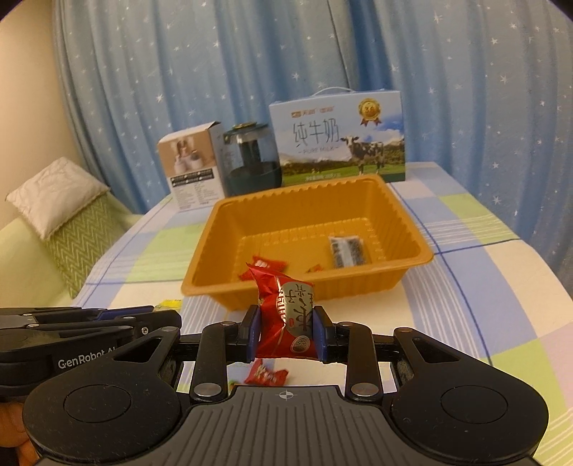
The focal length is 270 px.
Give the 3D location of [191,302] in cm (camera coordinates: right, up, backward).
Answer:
(-13.3, -7.5, -35.2)

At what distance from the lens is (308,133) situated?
514 millimetres

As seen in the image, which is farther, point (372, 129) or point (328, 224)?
point (372, 129)

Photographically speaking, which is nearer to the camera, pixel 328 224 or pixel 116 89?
pixel 328 224

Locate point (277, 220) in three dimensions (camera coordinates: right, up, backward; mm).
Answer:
(-15, 45, -438)

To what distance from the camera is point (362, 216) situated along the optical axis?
426 mm

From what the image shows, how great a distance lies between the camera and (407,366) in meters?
0.07

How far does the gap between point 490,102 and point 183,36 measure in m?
1.01

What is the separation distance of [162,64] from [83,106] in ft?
2.15

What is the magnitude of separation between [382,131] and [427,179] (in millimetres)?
154

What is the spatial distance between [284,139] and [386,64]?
0.38 meters

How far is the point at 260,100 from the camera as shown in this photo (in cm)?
76.2

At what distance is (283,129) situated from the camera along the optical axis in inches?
20.17

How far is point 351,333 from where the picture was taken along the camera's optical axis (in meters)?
0.09

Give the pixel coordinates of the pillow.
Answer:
[54,195]

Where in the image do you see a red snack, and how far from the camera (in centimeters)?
(287, 321), 12.6 centimeters

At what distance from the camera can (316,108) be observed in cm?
48.4

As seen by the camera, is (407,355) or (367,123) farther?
(367,123)

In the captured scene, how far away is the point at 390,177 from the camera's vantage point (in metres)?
0.55
